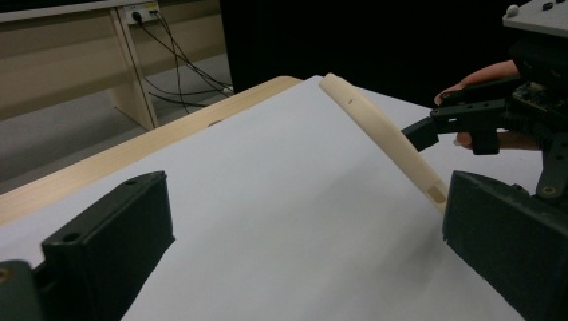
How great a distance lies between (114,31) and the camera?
4.531ft

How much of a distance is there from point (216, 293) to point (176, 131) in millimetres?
322

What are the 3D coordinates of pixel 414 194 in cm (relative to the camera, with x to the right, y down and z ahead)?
(15.1, 3.9, 33.4)

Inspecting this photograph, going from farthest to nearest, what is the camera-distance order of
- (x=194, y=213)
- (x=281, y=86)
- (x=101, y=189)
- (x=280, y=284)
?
(x=281, y=86)
(x=101, y=189)
(x=194, y=213)
(x=280, y=284)

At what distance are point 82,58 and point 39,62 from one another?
0.528 feet

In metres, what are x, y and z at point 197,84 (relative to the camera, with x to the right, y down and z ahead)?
(-0.637, -0.566, 2.154)

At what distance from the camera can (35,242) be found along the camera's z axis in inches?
11.36

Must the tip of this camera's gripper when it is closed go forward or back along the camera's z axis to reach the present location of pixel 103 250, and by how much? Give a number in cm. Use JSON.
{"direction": "back", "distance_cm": 5.0}

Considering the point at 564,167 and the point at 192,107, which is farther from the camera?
the point at 192,107

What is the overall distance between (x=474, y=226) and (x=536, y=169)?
0.378 m

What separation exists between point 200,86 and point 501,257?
2.252 meters

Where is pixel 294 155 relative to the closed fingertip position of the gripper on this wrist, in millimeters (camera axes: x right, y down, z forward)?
(5, -15, 286)

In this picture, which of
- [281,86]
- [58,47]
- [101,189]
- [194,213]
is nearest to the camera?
[194,213]

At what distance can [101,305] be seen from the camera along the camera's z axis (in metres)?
0.063

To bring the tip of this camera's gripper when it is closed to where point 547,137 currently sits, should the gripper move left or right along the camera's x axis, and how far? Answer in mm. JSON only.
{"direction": "right", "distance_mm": 149}

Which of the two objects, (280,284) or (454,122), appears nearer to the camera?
(454,122)

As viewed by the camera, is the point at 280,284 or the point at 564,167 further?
the point at 280,284

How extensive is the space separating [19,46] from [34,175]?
0.631 meters

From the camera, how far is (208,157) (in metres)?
0.400

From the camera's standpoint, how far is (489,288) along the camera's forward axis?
0.244 m

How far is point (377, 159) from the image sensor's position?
389 mm

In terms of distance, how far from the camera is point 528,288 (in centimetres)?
6.6

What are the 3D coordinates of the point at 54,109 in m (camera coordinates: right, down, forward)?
(-1.608, -0.366, 2.022)

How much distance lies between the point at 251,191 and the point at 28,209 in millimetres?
271

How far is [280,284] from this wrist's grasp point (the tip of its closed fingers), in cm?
16.9

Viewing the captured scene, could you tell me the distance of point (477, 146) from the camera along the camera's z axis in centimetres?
22.8

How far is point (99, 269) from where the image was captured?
0.062 m
